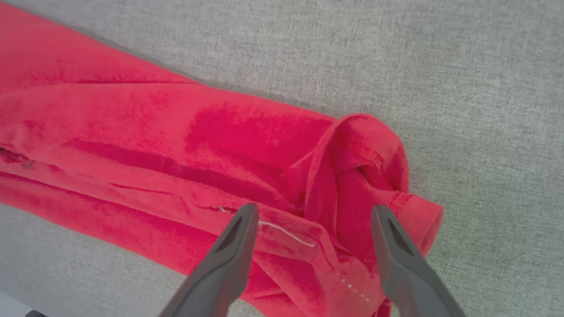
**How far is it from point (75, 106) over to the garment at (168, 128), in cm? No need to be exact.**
About 7 cm apart.

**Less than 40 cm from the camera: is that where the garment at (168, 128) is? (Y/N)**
Y

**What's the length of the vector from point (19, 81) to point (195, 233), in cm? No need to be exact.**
~15 cm

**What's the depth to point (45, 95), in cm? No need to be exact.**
About 19 cm.

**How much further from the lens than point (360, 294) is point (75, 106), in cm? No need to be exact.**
Something like 6 cm.

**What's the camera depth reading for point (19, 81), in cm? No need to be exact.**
Close to 20 cm.

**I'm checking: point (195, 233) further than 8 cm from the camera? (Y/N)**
Y

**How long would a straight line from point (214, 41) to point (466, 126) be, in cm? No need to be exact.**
Straight line: 14 cm.

